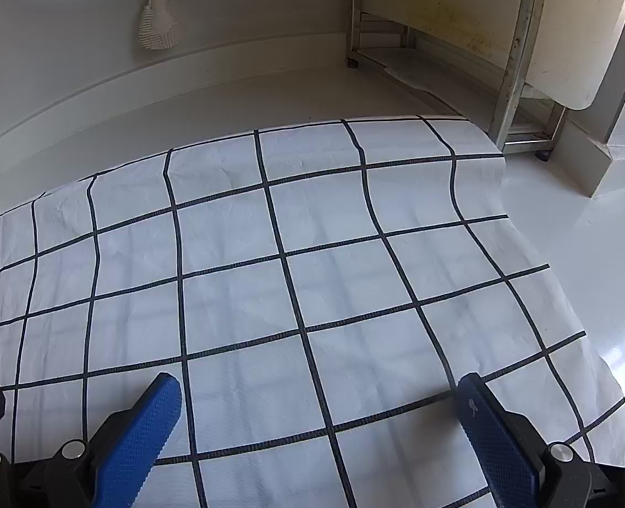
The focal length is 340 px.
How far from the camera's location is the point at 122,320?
0.128m

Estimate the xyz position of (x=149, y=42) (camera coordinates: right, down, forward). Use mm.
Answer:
(-151, -203, 246)

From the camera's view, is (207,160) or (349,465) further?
(207,160)

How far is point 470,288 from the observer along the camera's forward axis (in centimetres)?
13.5

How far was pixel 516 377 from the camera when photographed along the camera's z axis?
106mm

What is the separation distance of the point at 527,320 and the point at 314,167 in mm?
119

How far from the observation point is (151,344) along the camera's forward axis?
0.397 ft

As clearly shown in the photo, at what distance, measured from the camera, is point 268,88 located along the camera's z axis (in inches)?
11.38

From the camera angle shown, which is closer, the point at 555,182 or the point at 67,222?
the point at 67,222

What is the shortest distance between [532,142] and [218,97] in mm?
265

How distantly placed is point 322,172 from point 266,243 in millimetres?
43

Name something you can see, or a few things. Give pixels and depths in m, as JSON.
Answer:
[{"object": "metal rack", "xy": [445, 16], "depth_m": 0.189}]

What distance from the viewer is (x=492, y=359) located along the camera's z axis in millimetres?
112

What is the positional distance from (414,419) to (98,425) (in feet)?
0.384

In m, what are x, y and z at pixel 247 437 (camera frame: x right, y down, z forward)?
(-0.022, 0.059, 0.097)

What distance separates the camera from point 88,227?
0.152 meters

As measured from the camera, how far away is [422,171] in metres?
0.161

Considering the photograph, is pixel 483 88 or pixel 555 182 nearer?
pixel 555 182
